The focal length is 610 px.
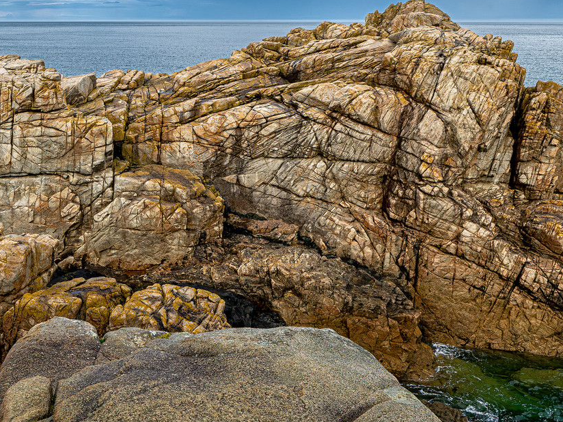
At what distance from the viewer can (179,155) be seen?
4152cm

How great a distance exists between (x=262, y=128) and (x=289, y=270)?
33.7 feet

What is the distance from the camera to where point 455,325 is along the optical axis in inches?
1568

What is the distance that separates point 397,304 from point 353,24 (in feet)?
84.6

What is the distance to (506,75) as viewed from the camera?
41532 millimetres

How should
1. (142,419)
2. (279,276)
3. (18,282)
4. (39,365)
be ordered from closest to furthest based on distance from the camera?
1. (142,419)
2. (39,365)
3. (18,282)
4. (279,276)

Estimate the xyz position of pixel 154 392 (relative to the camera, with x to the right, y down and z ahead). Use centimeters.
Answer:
(-321, 452, 1522)

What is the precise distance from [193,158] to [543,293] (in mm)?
23741

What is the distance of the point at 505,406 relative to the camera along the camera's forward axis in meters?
33.7

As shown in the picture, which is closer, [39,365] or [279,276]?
[39,365]

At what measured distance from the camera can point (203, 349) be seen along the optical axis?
18.3m

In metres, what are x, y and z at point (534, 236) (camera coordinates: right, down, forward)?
(16.04, 1.55, 41.39)

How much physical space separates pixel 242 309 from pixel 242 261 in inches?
124

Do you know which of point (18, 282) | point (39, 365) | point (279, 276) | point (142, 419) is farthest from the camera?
point (279, 276)

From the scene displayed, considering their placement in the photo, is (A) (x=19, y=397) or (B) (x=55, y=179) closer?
(A) (x=19, y=397)

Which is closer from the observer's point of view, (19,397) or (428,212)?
(19,397)

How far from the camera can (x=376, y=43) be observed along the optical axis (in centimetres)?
4586

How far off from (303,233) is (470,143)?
1225cm

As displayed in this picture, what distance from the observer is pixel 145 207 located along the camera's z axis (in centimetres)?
3786

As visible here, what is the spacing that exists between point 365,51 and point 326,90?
5514 millimetres

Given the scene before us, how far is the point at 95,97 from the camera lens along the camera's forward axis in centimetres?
4446

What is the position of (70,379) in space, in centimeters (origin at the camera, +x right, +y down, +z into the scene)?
(-590, 468, 1667)

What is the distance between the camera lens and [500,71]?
41.2 m
